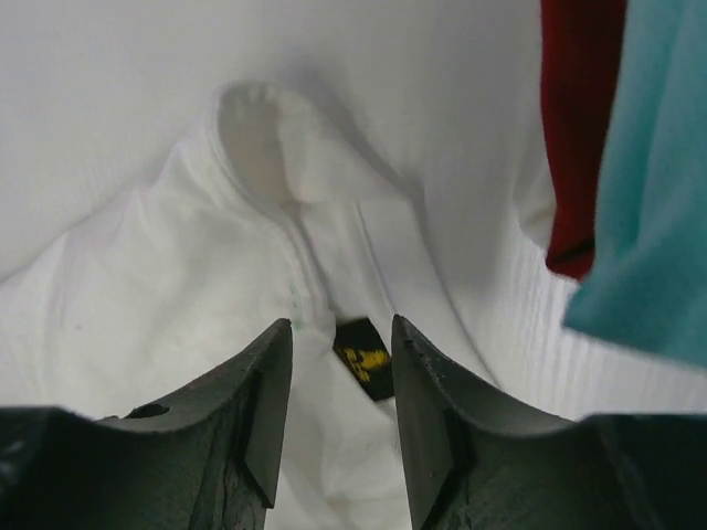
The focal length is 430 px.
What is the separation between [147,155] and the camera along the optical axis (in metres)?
0.183

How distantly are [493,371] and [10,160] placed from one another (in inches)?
9.63

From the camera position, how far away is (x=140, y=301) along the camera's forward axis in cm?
19.3

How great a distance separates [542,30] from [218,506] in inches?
4.67

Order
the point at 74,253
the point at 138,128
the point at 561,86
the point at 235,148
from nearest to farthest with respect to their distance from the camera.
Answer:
1. the point at 561,86
2. the point at 235,148
3. the point at 138,128
4. the point at 74,253

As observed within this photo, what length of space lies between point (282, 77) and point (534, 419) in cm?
13.7

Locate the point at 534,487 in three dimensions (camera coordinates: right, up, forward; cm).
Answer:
(1.9, -2.3, 4.4)

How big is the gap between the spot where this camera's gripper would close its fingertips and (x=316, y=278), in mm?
35

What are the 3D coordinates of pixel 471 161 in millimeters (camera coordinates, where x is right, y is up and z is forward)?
(39, 36, 144)

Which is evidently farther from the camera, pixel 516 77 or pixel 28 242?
pixel 28 242

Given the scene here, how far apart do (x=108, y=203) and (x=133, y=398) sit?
0.326 ft

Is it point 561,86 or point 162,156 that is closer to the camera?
point 561,86

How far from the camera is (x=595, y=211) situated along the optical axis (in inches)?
4.01

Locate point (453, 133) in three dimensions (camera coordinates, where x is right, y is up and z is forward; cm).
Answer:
(3.3, 4.5, 14.3)

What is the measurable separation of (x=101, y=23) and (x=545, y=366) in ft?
0.712

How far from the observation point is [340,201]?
163mm

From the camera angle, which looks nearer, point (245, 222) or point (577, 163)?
point (577, 163)

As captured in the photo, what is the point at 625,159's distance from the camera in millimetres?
88

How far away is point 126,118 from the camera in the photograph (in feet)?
0.592

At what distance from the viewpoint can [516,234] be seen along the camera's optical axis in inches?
5.83

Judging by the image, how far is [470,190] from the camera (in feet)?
0.485

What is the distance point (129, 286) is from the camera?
0.191 m

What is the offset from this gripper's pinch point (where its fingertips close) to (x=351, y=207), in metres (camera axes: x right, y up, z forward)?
(0.003, 0.043, 0.014)

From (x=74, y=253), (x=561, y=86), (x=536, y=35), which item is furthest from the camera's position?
(x=74, y=253)

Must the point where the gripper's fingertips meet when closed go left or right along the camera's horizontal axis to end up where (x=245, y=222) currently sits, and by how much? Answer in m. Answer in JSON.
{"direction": "left", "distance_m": 0.038}

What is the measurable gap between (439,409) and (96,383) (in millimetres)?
213

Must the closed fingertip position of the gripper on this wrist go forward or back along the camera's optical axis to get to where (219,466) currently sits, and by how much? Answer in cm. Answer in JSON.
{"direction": "back", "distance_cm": 8.4}
